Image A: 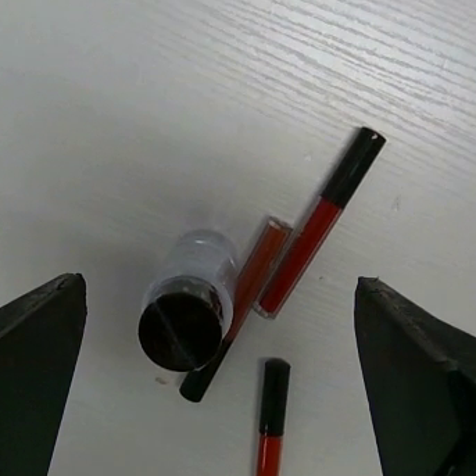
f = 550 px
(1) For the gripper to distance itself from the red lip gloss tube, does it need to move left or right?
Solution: left
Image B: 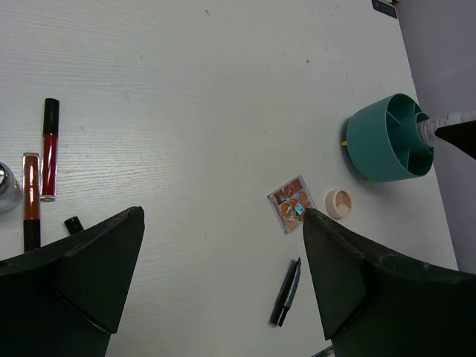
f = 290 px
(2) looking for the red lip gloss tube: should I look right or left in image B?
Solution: left
